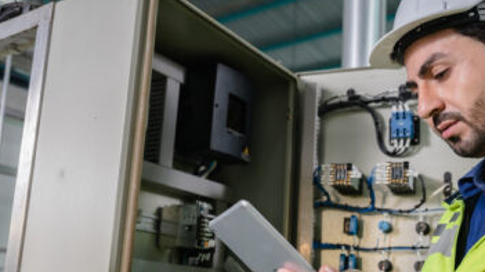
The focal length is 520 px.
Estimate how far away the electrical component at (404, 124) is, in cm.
162.4
